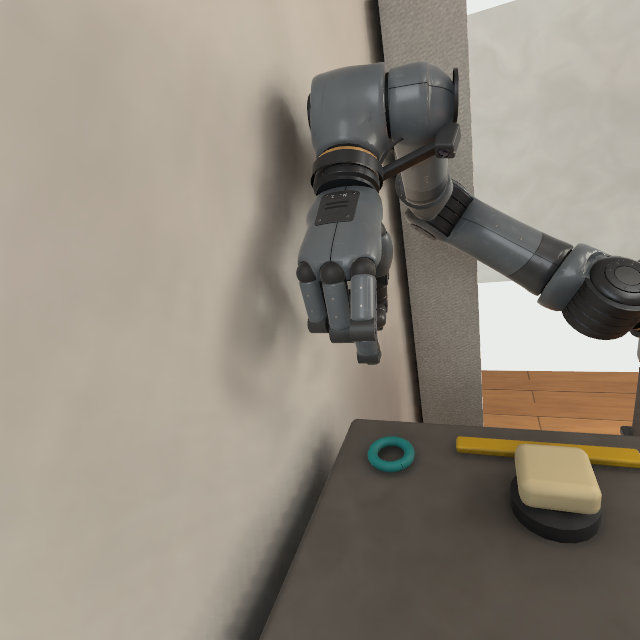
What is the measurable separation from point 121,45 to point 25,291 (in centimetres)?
14.5

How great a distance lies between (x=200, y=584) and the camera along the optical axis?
254 millimetres

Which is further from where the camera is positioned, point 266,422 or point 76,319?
point 266,422

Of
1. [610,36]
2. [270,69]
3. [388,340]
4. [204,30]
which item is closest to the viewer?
[204,30]

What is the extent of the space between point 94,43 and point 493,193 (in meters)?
4.720

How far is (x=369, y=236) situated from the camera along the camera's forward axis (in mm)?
299

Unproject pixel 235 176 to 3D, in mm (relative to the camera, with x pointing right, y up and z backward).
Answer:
(-66, 112, -308)

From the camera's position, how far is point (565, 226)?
418.3 centimetres

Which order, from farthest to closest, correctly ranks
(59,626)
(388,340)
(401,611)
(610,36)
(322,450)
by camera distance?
(610,36) → (388,340) → (322,450) → (401,611) → (59,626)

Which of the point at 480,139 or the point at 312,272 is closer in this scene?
the point at 312,272

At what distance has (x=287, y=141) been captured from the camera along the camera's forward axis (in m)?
0.396

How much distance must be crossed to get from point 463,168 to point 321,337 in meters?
0.542

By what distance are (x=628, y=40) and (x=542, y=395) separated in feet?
10.928

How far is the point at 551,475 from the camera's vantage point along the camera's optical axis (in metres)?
0.278

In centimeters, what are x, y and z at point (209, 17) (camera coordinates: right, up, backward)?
(-8.0, 21.9, -28.4)

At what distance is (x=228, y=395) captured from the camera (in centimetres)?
28.9

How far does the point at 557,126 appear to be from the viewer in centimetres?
386.4

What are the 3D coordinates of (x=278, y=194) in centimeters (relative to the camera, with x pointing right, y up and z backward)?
(-3.9, 11.9, -37.4)

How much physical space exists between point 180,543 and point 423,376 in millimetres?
845

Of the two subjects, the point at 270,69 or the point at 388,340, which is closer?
the point at 270,69

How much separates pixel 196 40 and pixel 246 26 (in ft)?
0.281

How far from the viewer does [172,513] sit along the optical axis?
0.766ft

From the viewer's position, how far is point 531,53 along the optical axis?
3709mm
